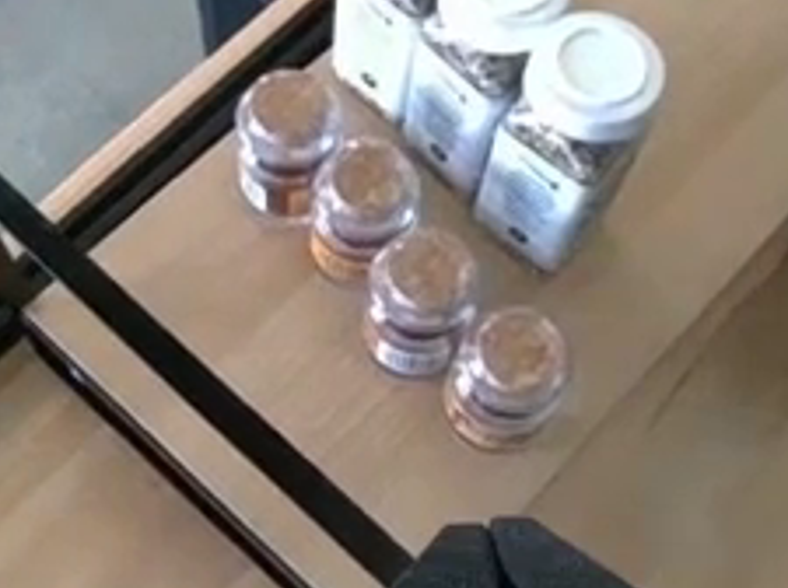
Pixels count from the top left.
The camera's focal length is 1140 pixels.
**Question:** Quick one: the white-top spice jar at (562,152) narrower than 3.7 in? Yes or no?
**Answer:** Yes.

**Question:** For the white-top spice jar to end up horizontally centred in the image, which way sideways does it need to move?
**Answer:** Left.

